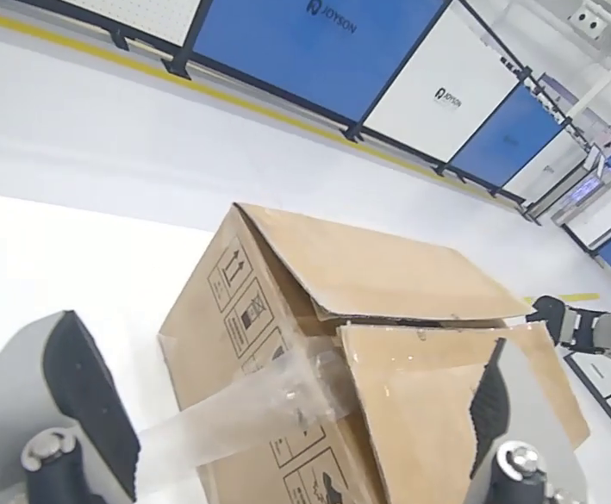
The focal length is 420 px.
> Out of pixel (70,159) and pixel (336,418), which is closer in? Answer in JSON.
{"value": "pixel (336,418)"}
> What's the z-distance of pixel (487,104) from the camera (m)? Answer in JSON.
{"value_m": 3.56}
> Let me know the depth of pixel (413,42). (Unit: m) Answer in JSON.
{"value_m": 2.84}
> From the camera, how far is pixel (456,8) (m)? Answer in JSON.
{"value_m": 2.80}
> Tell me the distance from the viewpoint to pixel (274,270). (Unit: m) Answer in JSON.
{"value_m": 0.26}
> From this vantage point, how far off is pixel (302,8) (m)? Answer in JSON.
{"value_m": 2.39}
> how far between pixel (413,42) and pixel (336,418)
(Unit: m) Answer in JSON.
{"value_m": 3.06}
